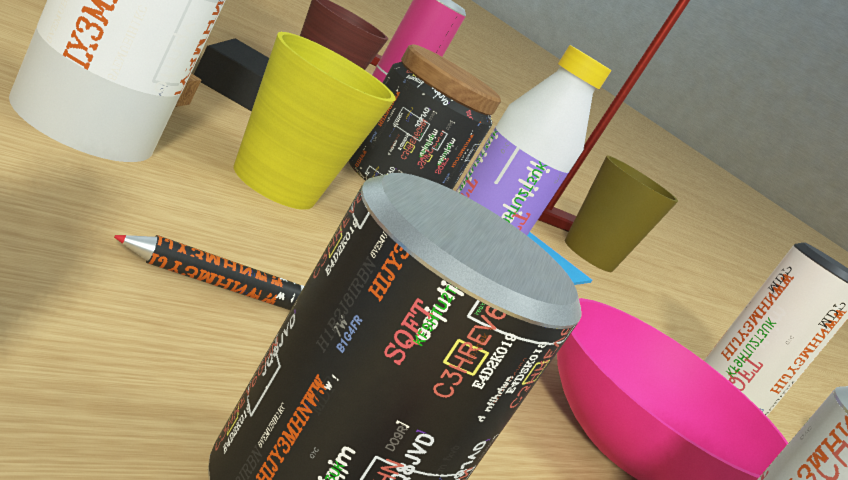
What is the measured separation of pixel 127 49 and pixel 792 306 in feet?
1.364

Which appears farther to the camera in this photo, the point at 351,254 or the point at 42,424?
the point at 42,424

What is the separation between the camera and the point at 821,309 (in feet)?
1.685

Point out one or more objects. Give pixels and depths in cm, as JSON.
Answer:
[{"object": "marker", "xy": [213, 269], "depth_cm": 35.8}, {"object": "can", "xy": [784, 326], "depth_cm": 52.2}]

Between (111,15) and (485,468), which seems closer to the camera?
(485,468)

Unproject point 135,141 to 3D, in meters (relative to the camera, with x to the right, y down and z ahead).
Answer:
(-0.149, -0.051, 0.425)

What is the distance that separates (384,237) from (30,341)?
136mm

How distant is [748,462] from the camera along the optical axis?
1.491 ft

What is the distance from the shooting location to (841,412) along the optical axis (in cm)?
26.1

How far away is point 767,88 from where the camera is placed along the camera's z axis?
3.573 m

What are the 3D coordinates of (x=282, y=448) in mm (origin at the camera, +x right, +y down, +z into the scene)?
(-40, 58, 231)

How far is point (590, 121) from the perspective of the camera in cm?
212.8

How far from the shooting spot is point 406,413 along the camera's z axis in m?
0.218

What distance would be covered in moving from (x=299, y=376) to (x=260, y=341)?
0.123m

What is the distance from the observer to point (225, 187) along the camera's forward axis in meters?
0.470

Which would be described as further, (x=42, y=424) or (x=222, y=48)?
(x=222, y=48)

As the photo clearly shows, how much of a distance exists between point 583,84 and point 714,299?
0.537 metres

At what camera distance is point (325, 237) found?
48.5 cm
